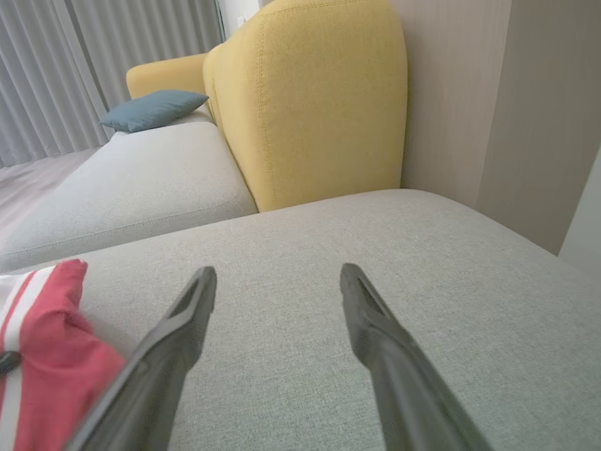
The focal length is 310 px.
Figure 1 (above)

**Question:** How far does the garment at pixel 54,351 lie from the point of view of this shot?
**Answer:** 16.2 cm

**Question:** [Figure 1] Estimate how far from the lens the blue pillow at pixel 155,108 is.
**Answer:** 158.8 cm

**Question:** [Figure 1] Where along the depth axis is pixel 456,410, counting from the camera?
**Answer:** 6.1 cm

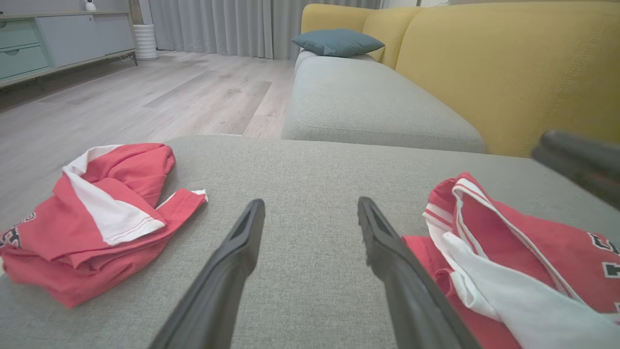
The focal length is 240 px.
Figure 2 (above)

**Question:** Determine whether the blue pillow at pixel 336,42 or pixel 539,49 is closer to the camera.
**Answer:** pixel 539,49

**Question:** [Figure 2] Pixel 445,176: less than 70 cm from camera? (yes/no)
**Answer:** yes

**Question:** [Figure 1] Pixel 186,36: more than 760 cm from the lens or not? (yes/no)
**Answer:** no

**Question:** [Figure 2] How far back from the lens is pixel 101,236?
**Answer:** 19.4 cm

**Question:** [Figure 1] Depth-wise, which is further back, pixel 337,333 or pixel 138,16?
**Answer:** pixel 138,16

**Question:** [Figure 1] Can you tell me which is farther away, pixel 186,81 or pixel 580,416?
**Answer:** pixel 186,81

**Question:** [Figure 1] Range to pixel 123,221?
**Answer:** 61.6 cm

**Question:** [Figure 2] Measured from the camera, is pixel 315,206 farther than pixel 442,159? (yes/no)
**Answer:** no

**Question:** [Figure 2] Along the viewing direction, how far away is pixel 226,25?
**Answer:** 318.3 cm

